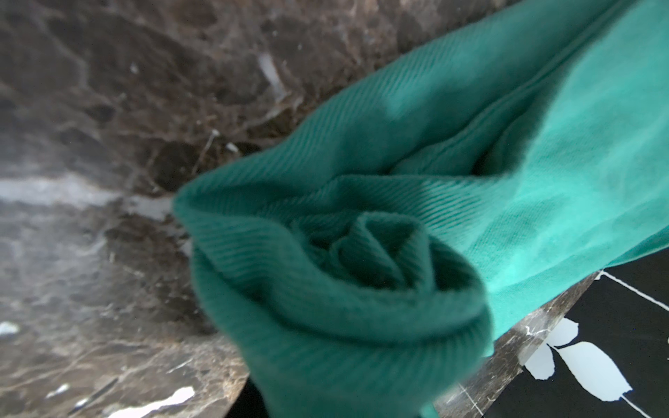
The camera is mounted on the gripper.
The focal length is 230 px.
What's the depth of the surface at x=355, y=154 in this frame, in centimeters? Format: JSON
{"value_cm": 7.5}
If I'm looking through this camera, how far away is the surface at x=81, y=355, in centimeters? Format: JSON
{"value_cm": 7.0}
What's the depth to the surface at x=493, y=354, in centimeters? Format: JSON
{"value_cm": 30.7}
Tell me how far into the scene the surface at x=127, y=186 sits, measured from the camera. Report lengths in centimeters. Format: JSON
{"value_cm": 5.9}
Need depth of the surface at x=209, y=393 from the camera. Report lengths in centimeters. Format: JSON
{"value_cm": 10.0}
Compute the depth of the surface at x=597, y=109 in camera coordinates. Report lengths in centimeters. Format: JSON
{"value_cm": 9.8}
